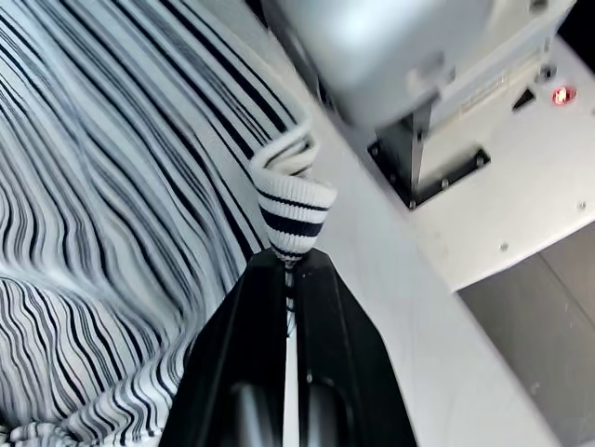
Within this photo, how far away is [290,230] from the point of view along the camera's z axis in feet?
0.229

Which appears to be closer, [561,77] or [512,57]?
[512,57]

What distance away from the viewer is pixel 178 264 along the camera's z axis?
0.366ft

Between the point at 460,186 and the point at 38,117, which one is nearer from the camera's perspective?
the point at 38,117

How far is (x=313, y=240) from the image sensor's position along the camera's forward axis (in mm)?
74

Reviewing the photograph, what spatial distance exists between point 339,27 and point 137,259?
0.393 feet

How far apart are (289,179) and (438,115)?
0.184 metres

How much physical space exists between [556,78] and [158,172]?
588mm

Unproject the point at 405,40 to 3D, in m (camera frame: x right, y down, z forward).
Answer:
(0.042, -0.078, 0.110)

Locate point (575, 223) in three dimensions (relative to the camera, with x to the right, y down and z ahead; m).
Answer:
(0.421, -0.022, 0.427)

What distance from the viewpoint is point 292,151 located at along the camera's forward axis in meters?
0.077

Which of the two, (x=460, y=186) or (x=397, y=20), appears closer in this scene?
(x=397, y=20)

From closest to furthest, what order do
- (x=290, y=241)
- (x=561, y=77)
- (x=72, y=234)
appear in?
(x=290, y=241) → (x=72, y=234) → (x=561, y=77)

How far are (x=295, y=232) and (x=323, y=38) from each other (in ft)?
0.276

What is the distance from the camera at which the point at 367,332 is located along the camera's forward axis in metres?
0.060

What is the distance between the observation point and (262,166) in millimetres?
70

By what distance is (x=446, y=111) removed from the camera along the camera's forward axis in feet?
0.647

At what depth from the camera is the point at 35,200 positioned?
13.7 cm

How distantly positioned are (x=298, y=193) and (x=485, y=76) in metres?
0.191

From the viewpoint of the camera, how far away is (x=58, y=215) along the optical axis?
13.1 centimetres

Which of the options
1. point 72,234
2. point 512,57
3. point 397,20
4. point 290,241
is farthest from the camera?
point 512,57

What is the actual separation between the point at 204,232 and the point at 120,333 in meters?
0.064

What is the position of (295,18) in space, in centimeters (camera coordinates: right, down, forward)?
(-0.1, -8.4, 10.7)
